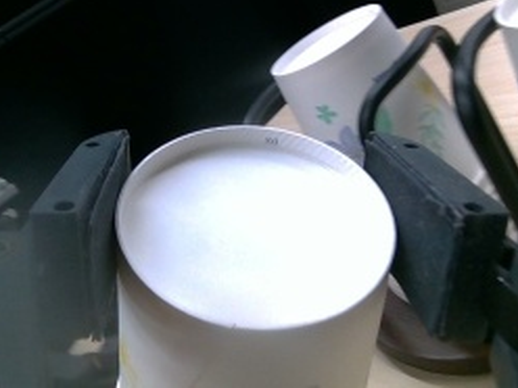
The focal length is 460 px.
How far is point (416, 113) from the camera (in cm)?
17.8
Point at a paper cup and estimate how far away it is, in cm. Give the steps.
Location: (257, 224)
Endpoints: (122, 256), (391, 256)
Apparent size = 391 - 122 = 269 px
Physical size ≈ 4.6 cm
Depth = focal length * physical size / apparent size = 460 * 4.6 / 269 = 7.9 cm
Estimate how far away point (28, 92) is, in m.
1.168
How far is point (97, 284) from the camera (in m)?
0.072
